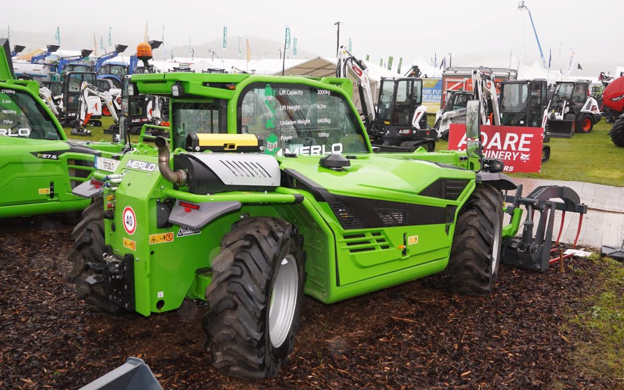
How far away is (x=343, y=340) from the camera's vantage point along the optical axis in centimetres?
415

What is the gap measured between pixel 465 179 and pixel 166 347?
3019mm

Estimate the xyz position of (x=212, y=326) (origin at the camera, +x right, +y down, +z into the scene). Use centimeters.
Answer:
(-59, 78, 322)

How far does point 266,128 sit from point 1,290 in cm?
302

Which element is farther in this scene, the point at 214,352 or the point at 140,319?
the point at 140,319

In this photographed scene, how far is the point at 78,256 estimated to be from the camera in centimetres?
404

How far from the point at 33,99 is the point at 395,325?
5.99 metres

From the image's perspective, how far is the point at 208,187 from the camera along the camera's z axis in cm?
326

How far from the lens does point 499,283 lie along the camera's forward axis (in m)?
5.66

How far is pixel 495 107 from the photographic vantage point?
7.93 metres

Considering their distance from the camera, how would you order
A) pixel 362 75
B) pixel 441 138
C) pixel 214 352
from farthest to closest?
pixel 441 138 → pixel 362 75 → pixel 214 352

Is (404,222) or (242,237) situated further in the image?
(404,222)

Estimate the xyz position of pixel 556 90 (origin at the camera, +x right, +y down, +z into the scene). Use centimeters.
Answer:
(1225, -524, 2731)

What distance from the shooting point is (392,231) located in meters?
4.23

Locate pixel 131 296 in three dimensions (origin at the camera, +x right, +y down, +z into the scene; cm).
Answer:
(-114, 64, 346)

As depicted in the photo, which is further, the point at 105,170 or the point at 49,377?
the point at 105,170

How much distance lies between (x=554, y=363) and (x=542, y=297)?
144cm

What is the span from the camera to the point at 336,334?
14.0 feet

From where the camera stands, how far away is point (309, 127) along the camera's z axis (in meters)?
4.52

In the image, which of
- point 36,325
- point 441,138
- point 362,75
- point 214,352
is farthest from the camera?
point 441,138

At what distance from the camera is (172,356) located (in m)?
3.77

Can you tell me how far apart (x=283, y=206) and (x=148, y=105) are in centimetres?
1905

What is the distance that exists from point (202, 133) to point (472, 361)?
2.56 m
